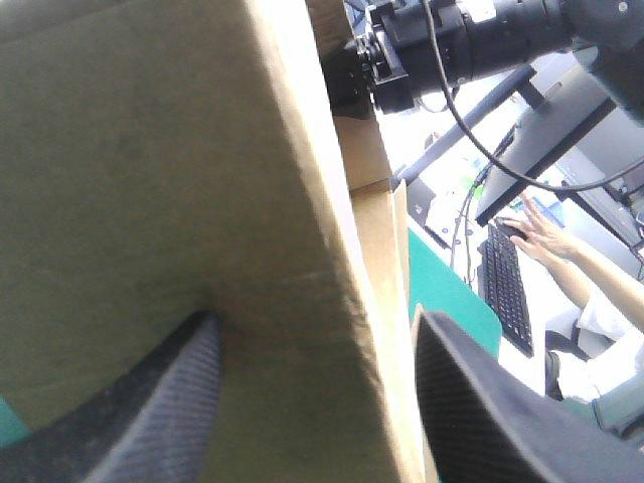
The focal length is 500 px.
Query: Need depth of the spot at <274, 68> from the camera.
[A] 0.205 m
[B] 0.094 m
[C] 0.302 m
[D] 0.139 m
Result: [B]
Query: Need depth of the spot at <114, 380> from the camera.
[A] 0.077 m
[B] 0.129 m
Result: [B]
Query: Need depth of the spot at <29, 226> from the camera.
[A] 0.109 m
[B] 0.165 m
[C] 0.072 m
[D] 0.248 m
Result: [A]
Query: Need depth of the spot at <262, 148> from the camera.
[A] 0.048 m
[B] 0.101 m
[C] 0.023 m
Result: [B]
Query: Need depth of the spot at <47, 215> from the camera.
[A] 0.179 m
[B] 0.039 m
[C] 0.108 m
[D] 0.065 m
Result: [C]
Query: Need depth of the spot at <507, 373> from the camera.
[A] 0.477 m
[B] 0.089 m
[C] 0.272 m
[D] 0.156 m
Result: [B]
